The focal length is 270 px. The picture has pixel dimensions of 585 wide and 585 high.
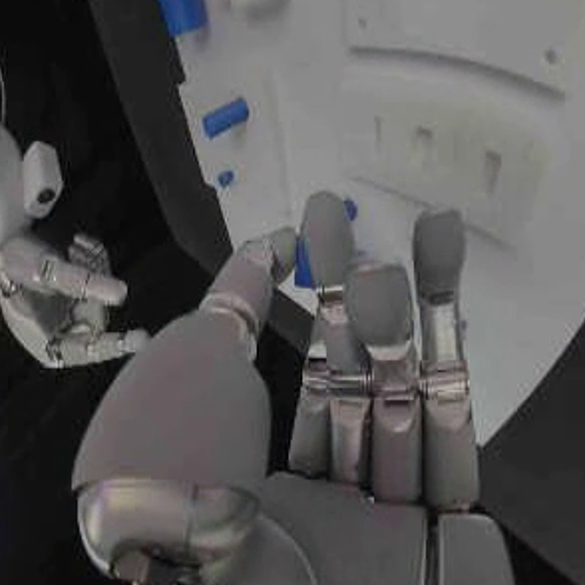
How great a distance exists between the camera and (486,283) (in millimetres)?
140

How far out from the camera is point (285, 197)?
0.740ft

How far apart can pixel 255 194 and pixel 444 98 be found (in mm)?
176

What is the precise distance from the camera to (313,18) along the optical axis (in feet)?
0.432

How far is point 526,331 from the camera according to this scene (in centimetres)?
13.1

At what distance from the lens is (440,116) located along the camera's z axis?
0.370 ft

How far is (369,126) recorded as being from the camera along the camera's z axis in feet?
0.467

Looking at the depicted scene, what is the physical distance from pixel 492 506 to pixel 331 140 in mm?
319

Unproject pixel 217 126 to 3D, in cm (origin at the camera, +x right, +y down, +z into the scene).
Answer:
(-5.2, -9.6, 17.9)

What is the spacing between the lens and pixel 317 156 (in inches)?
7.29

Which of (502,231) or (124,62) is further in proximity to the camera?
(124,62)

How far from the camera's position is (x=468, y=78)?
3.83 inches

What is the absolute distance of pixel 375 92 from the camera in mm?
131

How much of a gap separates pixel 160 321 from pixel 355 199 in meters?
0.873

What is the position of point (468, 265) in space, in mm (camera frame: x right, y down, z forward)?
(105, -15, 145)

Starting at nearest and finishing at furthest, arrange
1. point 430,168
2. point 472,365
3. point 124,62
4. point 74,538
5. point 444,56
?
1. point 444,56
2. point 430,168
3. point 472,365
4. point 124,62
5. point 74,538

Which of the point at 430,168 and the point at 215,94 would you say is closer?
the point at 430,168

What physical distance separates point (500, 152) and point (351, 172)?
0.291 feet

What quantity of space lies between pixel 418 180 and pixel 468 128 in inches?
1.41

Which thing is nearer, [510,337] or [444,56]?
[444,56]

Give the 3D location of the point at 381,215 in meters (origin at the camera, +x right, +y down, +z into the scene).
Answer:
(0.059, -0.041, 0.174)

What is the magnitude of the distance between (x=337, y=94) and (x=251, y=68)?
78 mm

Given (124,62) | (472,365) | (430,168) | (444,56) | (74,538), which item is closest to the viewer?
(444,56)
